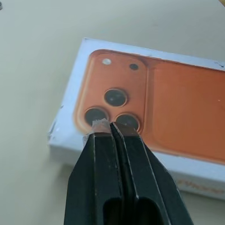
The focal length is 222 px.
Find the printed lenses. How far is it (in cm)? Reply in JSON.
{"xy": [115, 105], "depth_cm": 13.9}
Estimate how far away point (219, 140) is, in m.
0.126
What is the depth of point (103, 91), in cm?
14.6
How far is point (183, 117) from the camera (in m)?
0.134
